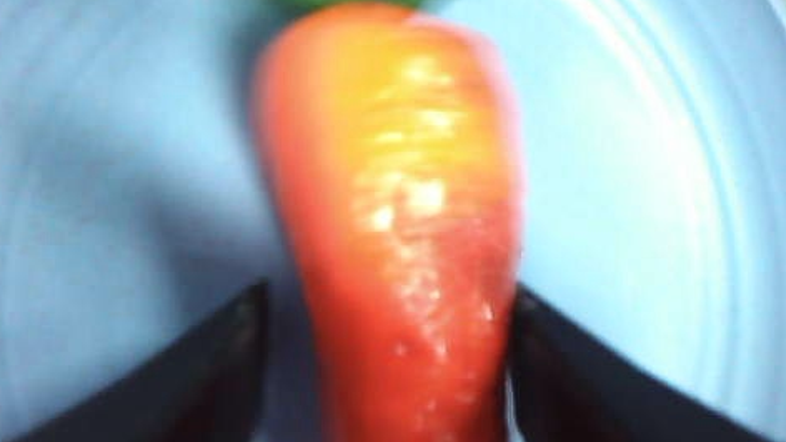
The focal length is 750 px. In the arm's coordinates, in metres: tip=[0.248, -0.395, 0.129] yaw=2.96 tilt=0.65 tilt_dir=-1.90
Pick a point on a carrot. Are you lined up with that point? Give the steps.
Carrot: at (400, 254)
Where the gripper would land if lowered vertically: (386, 305)
Gap right in the picture ≈ 0.000 m
Gap up in the picture ≈ 0.006 m
Picture right, in the arm's axes = (cos(yaw), sin(yaw)) = (cos(2.96), sin(2.96)) = (-0.984, 0.181)
Picture up, in the arm's axes = (-sin(yaw), cos(yaw)) = (-0.181, -0.984)
Move = gap right × picture right + gap up × picture up = 0.000 × (-0.984, 0.181) + 0.006 × (-0.181, -0.984) = (-0.001, -0.006) m
New position = tip + move = (0.248, -0.395) + (-0.001, -0.006) = (0.247, -0.401) m
Distance to move = √((-0.001)² + (-0.006)²) = 0.006 m
Lined up (within 0.02 m)? 0.006 < 0.02, so yes
